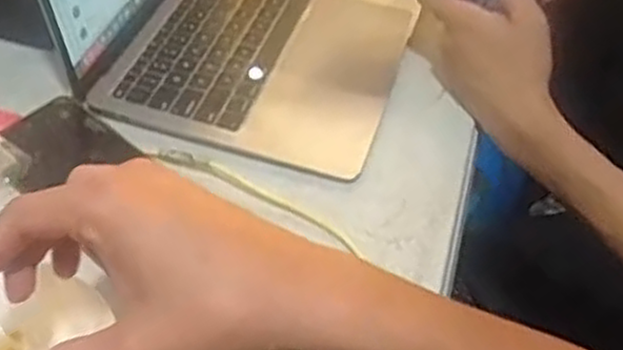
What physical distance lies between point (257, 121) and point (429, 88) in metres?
0.15

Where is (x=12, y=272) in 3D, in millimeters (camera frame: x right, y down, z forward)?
(-132, 43, 326)

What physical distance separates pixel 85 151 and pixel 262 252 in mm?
272

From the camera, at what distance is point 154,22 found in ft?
2.09

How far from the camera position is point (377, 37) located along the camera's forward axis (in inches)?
25.21

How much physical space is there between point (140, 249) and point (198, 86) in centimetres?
32.1

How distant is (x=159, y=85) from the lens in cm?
57.8

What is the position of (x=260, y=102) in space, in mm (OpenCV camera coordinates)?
(-39, -55, 578)

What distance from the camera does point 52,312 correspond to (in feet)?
1.24

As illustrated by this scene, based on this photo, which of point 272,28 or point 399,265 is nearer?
point 399,265

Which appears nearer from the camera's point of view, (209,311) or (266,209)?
(209,311)

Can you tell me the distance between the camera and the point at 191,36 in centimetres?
62.4

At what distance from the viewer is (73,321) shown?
0.38 meters

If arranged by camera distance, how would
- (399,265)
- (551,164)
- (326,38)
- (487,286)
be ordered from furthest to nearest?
1. (487,286)
2. (326,38)
3. (551,164)
4. (399,265)

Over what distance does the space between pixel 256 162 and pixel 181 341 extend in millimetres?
266

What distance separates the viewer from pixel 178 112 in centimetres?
56.0

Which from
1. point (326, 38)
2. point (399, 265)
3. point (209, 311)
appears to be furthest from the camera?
point (326, 38)

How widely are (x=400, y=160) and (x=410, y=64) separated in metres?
0.11

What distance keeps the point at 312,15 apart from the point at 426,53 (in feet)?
0.33

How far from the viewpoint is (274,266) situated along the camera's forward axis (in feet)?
0.93

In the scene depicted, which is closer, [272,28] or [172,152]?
[172,152]

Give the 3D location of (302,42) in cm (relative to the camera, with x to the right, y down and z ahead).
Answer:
(-0.7, -10.8, 62.4)

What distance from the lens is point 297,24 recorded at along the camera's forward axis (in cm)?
63.7
